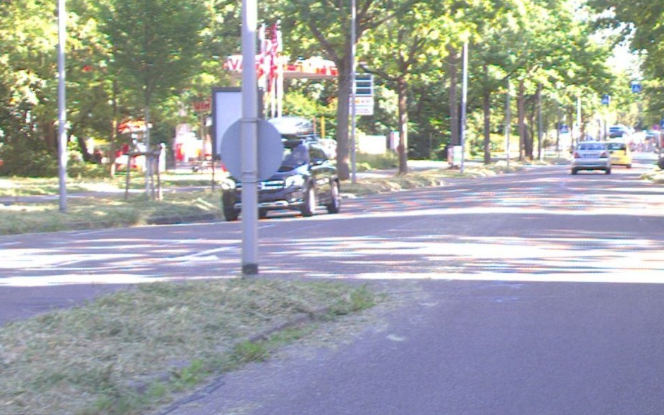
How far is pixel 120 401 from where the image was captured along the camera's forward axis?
13.0 m

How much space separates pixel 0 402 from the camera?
12558 millimetres

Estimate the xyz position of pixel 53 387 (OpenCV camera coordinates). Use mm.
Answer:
(-1524, 978, 13355)

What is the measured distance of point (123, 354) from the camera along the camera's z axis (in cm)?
1520

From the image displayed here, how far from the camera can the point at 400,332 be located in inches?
714

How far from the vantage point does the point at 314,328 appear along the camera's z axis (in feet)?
59.2

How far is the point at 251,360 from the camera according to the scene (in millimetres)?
15594

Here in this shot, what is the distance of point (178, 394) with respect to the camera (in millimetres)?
13794

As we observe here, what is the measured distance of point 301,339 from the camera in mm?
17403

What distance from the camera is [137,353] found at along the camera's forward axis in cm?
1521

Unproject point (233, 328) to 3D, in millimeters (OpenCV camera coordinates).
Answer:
(-700, 859, 17301)
